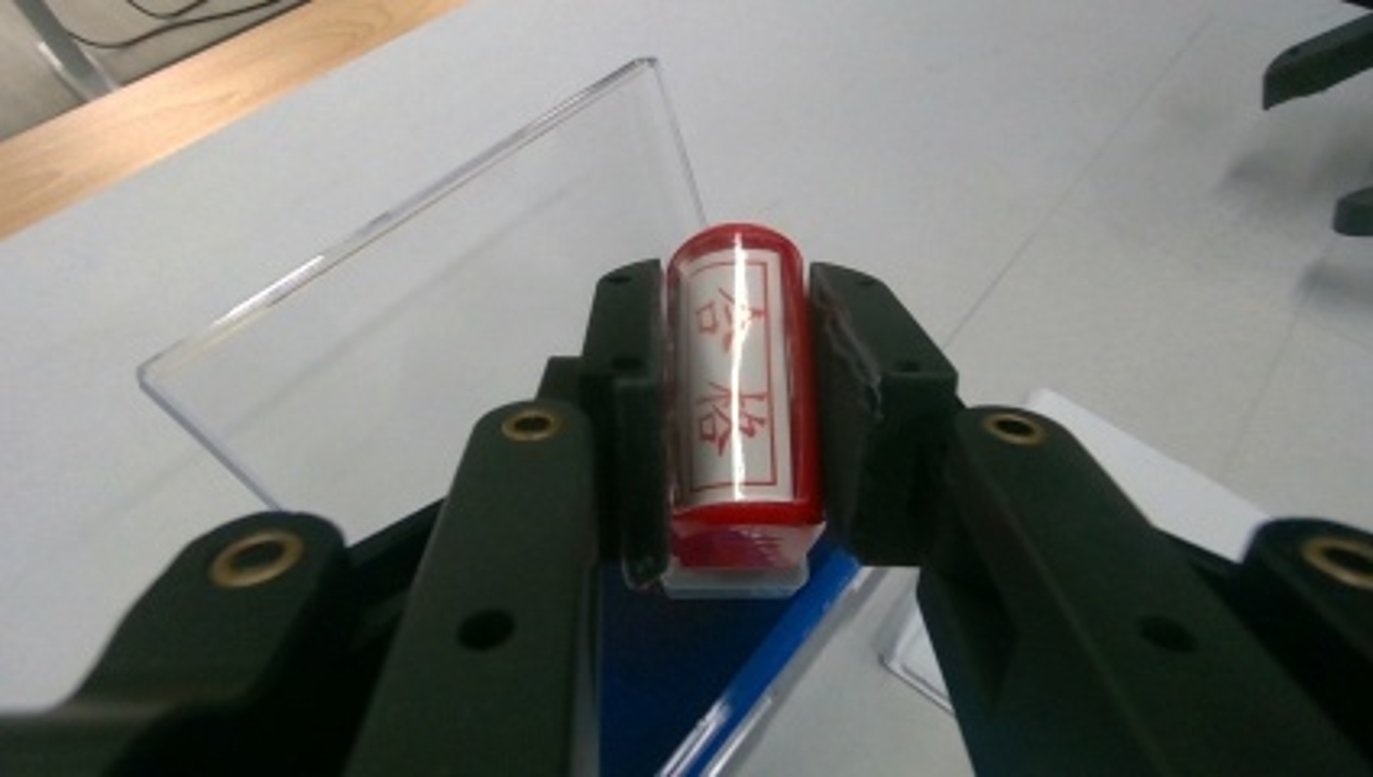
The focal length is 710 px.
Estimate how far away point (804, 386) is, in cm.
10.4
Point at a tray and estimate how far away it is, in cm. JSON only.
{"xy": [681, 681], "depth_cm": 17.2}
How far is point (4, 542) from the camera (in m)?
0.204
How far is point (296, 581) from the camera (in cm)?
5.9
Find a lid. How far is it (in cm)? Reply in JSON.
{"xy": [438, 305], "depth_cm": 25.2}
